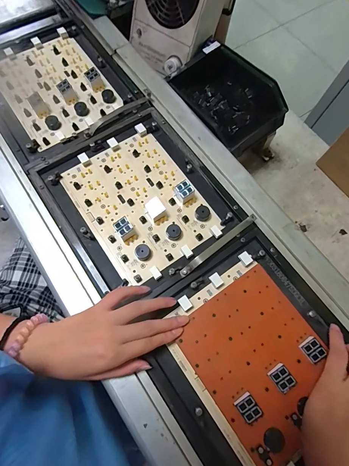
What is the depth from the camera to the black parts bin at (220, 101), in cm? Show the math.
Edge pixels: (185, 66), (269, 158)
Actual span across the line of sight ≈ 23.0 cm
Apparent span = √((269 - 185)² + (158 - 66)²) = 125 px
Focal length ≈ 260 px
Depth = focal length · actual span / apparent span = 260 · 23.0 / 125 = 47.8 cm
